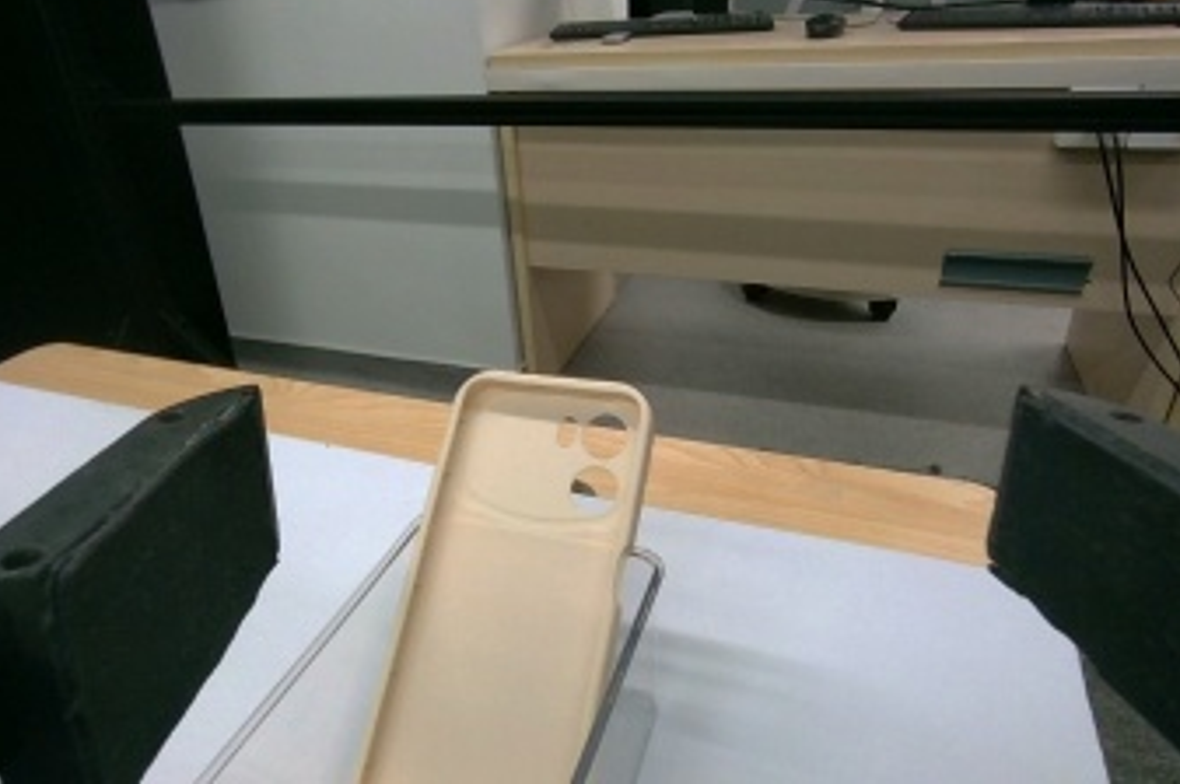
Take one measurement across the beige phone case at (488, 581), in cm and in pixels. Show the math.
Real size ~ 7.7 cm
Endpoints: (416, 563), (613, 613)
Size in the image = sqrt((613 - 416)**2 + (613 - 563)**2) = 203 px
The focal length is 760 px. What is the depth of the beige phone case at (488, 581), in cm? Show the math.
Distance from the camera = focal length * real size / size in the image = 760 * 7.7 / 203 = 28.8 cm
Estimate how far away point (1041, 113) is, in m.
0.85
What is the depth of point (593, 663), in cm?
25.7
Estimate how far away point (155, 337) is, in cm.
159.5
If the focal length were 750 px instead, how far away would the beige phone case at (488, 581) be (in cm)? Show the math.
Distance from the camera = focal length * real size / size in the image = 750 * 7.7 / 203 = 28.4 cm
